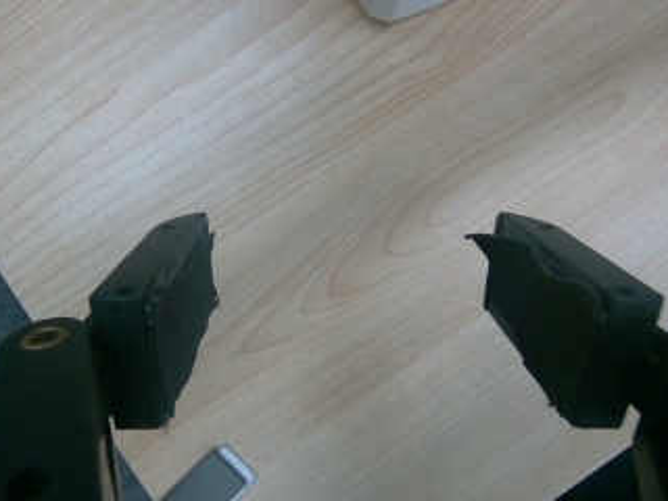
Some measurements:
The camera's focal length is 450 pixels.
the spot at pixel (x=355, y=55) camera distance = 0.204 m
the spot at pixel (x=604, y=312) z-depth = 0.071 m
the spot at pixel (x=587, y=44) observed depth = 0.207 m
